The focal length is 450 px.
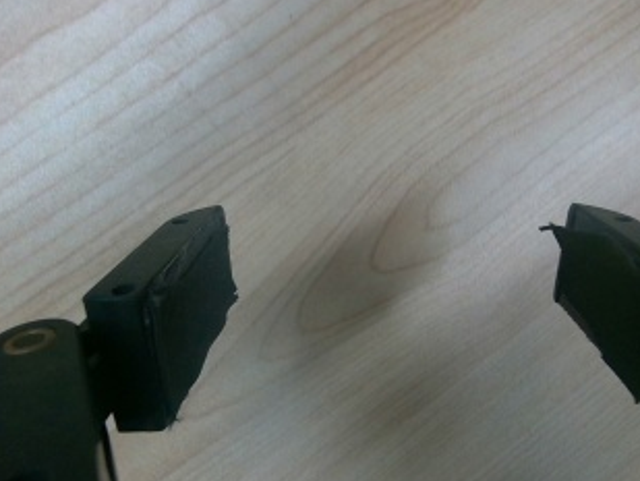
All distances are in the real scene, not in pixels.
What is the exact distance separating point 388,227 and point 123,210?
0.08 metres

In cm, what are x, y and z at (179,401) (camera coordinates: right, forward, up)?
(-2.4, 8.1, -2.8)

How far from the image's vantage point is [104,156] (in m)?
0.14

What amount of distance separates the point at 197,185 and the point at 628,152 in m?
0.14

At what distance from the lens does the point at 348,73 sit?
5.41 inches

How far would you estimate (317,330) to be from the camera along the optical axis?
143 millimetres

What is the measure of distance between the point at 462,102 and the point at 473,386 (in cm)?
9.2

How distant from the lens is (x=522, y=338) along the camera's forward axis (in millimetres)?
143

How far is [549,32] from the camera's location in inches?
5.35

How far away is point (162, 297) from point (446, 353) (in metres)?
0.10

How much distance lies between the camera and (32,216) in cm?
14.1

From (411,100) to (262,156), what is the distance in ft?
0.16

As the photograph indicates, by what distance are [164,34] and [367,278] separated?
0.312 ft

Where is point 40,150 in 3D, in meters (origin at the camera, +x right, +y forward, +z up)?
(-0.082, 0.140, 0.026)

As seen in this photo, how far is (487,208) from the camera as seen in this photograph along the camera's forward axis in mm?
140

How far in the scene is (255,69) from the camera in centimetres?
13.7

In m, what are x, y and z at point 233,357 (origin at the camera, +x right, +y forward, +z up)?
(-0.027, 0.144, -0.037)

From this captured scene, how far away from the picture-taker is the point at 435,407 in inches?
5.69
